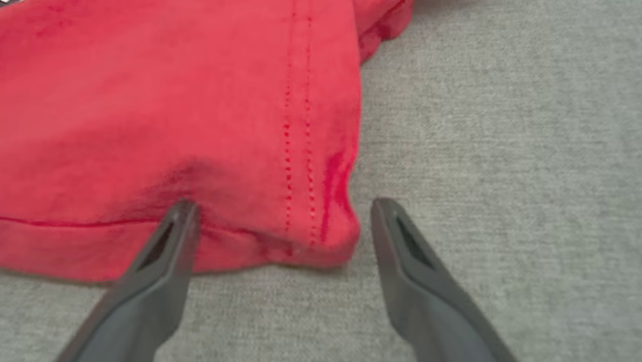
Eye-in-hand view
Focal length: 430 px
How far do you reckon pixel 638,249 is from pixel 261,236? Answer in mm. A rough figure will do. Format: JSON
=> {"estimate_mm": 91}
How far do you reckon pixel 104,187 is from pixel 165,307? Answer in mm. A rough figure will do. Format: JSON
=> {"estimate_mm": 40}
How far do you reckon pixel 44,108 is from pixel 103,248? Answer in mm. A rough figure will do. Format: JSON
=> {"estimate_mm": 52}
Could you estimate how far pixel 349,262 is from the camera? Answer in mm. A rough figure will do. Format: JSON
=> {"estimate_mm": 111}
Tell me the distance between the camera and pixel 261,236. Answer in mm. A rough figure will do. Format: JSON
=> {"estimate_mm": 106}
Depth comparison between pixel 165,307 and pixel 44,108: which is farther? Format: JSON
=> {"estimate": "pixel 44,108"}
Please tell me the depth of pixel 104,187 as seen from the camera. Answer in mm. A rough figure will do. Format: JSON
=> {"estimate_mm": 102}
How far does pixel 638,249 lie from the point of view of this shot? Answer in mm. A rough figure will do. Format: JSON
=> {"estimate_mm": 111}
